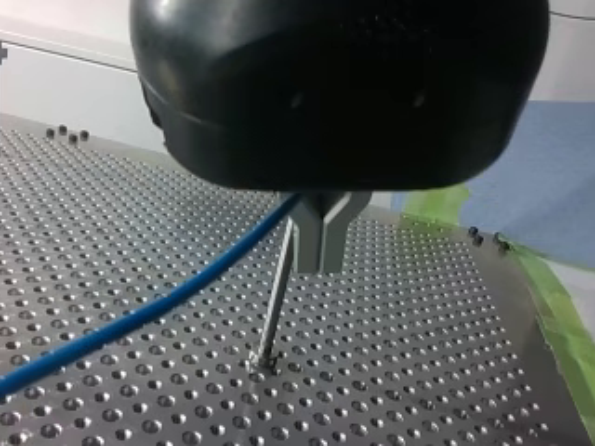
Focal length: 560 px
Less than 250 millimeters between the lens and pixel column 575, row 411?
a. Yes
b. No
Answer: b
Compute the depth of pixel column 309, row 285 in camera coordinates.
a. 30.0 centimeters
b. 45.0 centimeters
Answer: b
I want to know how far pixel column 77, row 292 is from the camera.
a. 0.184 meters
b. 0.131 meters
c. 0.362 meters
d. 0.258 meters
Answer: c
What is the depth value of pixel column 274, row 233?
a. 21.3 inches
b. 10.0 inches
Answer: a
